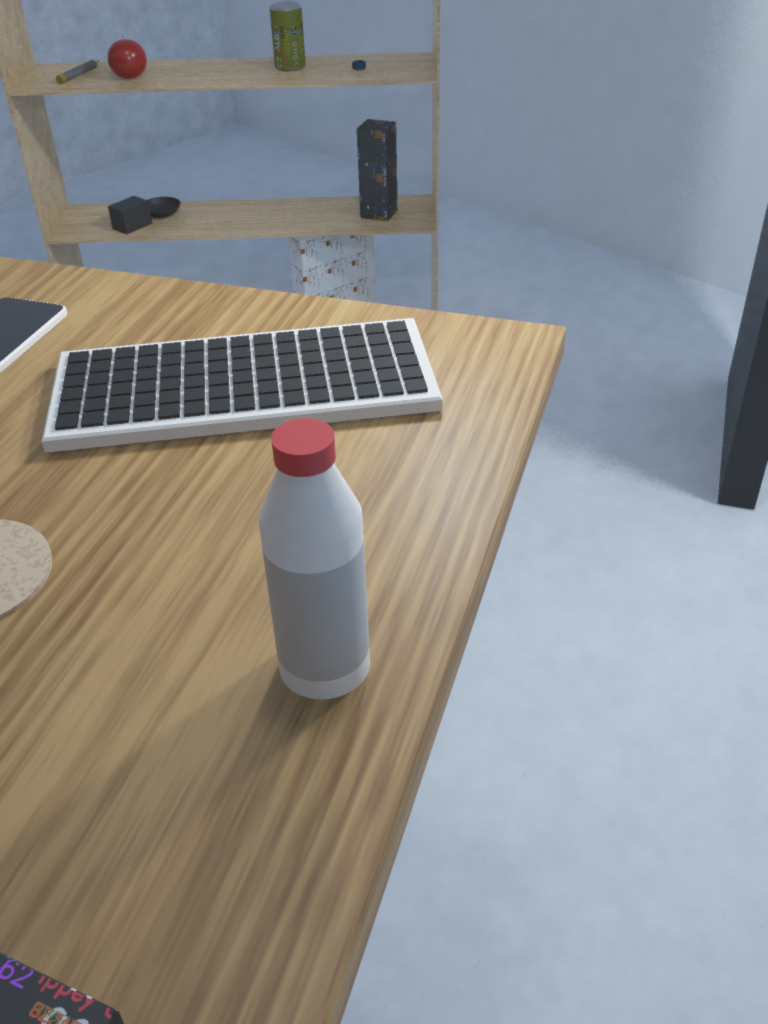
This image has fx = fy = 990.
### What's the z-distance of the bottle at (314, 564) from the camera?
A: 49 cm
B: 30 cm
A

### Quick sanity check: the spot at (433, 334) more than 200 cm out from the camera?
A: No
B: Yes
A

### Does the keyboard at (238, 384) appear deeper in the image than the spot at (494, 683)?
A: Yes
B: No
B

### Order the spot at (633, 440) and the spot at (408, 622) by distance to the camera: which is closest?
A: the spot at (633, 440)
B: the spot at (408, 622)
B

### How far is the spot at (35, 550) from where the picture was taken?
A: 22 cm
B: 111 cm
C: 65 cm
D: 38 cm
C

